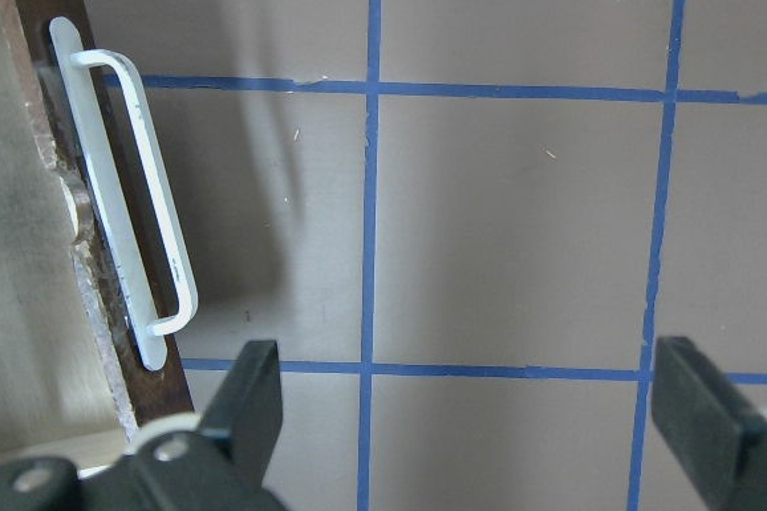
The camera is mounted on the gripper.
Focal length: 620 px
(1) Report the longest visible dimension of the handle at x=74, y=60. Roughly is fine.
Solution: 7 inches
